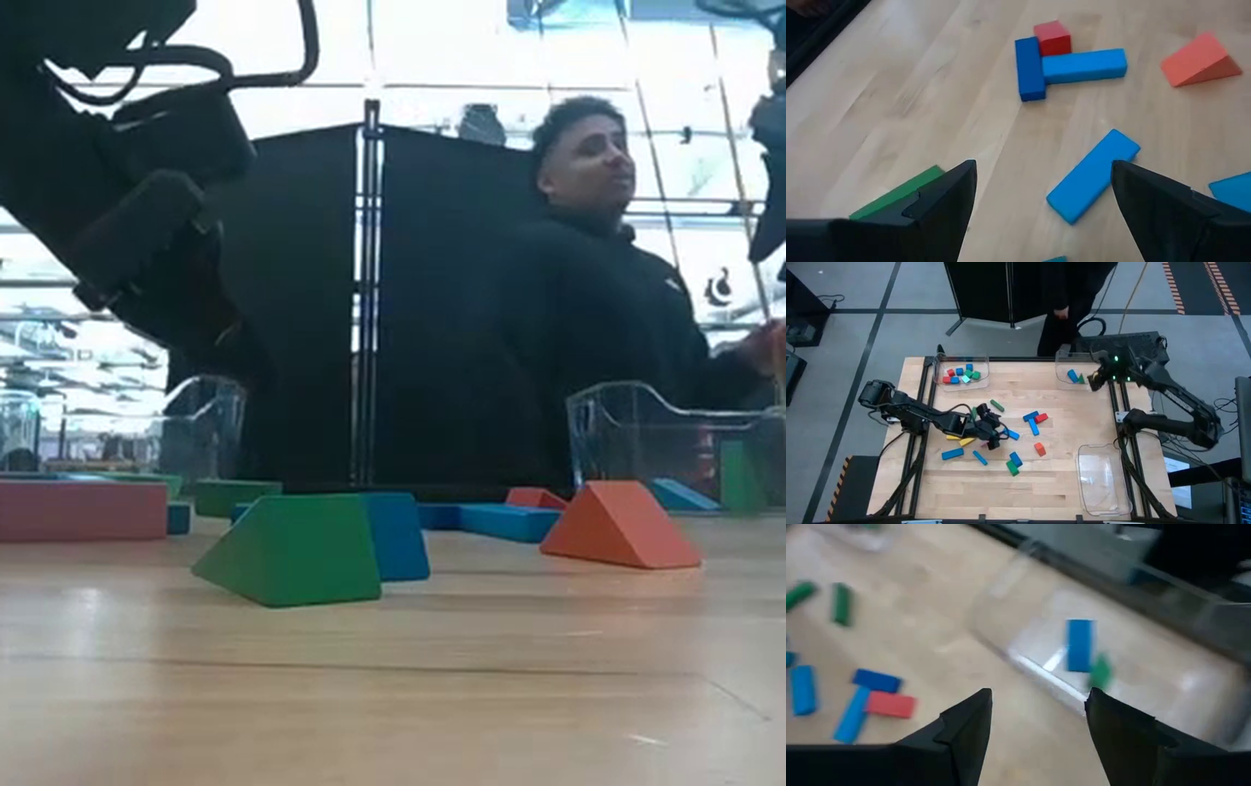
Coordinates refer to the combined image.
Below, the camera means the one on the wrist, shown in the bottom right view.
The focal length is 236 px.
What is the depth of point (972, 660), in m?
0.336
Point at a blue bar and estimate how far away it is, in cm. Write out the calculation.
Pixel: (1079, 645)
Edges: (1080, 618), (1080, 672)
Apparent size = 672 - 618 = 54 px
True size ≈ 6.8 cm
Depth = focal length · true size / apparent size = 236 · 6.8 / 54 = 29.7 cm
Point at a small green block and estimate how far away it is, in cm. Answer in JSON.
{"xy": [1101, 672], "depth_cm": 29.8}
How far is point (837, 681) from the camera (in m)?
0.359
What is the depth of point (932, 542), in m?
0.425
